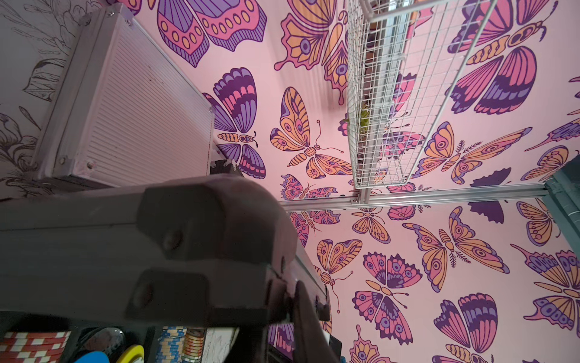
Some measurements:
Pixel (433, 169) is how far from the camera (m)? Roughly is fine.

0.62 m.

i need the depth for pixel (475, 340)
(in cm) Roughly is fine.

54 cm.

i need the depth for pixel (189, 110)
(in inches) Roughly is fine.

13 in.

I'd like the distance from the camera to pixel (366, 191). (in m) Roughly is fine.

0.68 m.

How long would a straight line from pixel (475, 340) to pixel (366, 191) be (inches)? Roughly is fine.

18 in.

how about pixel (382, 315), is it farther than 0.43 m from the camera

Yes.

